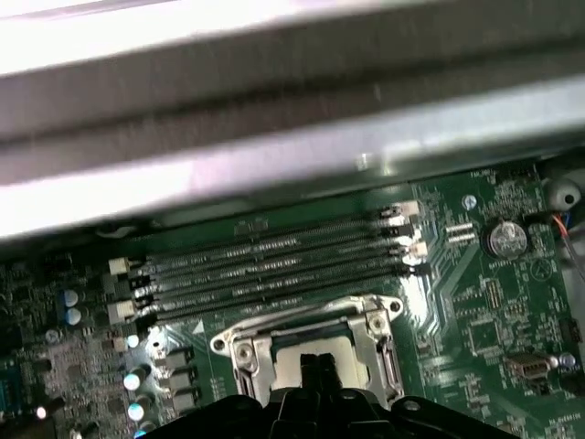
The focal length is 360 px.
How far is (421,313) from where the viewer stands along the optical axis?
0.192m

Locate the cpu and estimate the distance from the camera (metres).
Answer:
(352, 361), 0.183 metres

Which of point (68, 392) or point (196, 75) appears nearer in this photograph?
point (196, 75)

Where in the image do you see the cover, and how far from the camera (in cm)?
(242,347), 18.1 cm

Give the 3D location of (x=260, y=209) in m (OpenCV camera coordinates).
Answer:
(-0.017, -0.007, 0.190)

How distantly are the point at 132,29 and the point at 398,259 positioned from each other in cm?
19.6

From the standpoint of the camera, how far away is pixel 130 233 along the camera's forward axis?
0.600ft

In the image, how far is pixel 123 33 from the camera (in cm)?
20.4

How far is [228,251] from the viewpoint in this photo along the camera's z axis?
0.617 feet

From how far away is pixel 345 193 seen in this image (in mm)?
192

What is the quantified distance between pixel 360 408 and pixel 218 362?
0.336 feet

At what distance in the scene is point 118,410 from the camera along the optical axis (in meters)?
0.182

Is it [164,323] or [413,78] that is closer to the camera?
[413,78]

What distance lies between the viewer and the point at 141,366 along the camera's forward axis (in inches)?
7.27

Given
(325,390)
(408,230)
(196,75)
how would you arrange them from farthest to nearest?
(408,230) → (325,390) → (196,75)

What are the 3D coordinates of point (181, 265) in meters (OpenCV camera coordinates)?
(-0.058, 0.022, 0.186)

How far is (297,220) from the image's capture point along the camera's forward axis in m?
0.191

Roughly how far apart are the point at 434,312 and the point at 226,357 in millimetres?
113

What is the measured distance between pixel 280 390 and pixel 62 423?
136 millimetres
